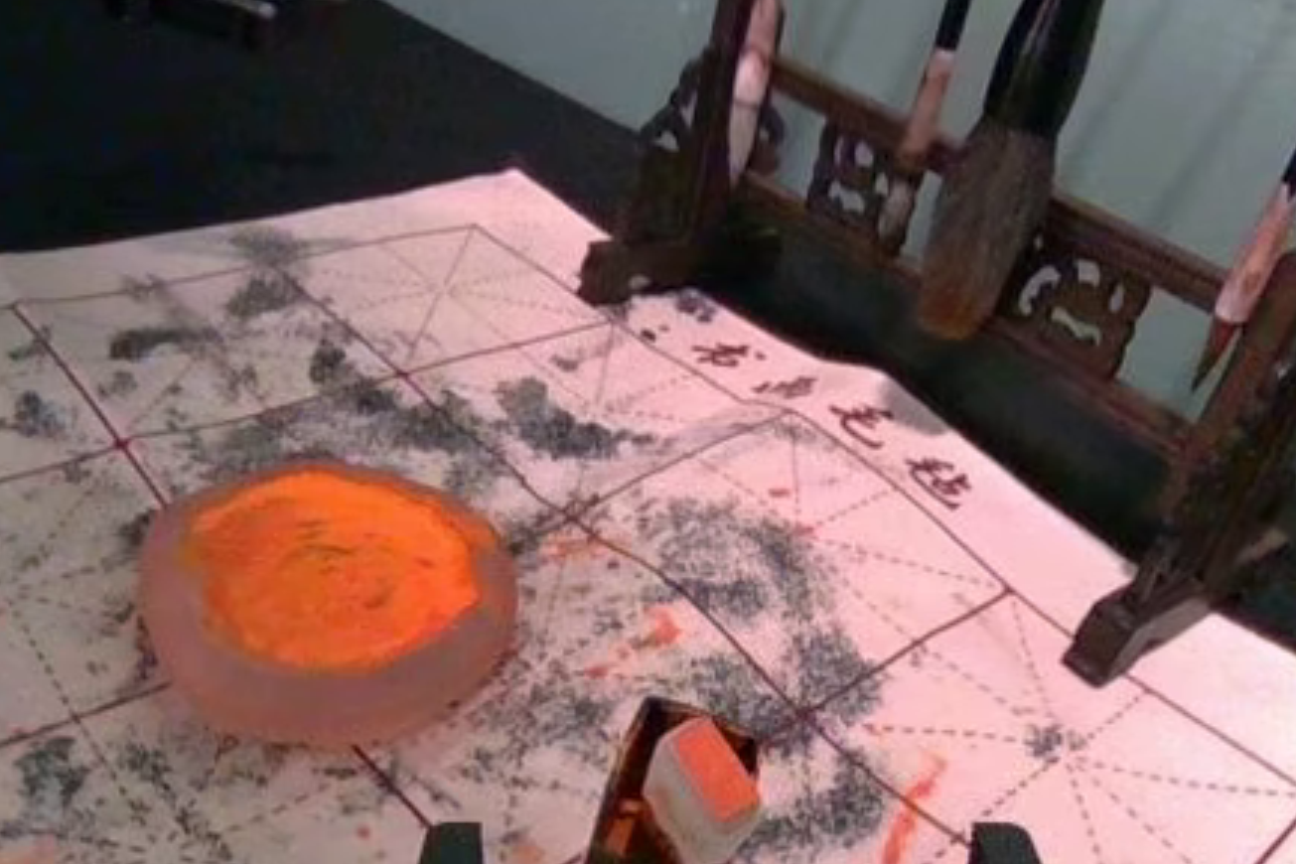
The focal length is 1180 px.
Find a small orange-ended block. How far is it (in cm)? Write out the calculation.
Pixel: (701, 793)
Edge pixels: (665, 737), (734, 852)
Span in pixels = sqrt((734 - 665)**2 + (852 - 737)**2) = 134 px
True span ~ 2.3 cm
Distance from the camera = focal length * true span / span in pixels = 1180 * 2.3 / 134 = 20.3 cm
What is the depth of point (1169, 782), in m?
0.308
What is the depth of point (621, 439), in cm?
40.4
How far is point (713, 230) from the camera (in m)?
0.497
